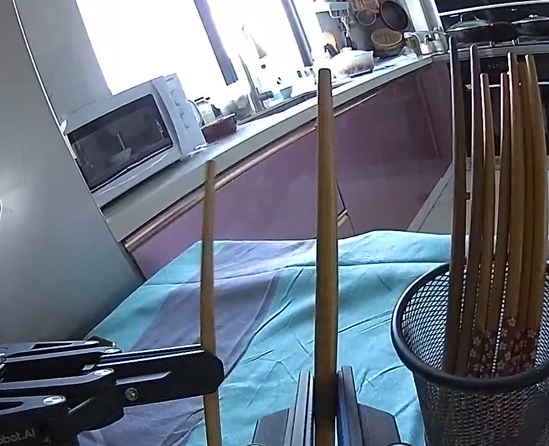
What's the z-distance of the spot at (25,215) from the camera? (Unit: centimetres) Estimated at 47.4 centimetres.
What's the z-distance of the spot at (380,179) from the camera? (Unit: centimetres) Estimated at 148.5 centimetres.
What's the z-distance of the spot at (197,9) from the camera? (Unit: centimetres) Estimated at 164.5 centimetres.
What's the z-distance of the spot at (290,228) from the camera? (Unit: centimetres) Estimated at 105.6 centimetres.
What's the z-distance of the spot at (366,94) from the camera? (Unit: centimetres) Estimated at 142.7 centimetres.
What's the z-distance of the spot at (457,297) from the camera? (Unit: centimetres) Estimated at 17.4 centimetres.
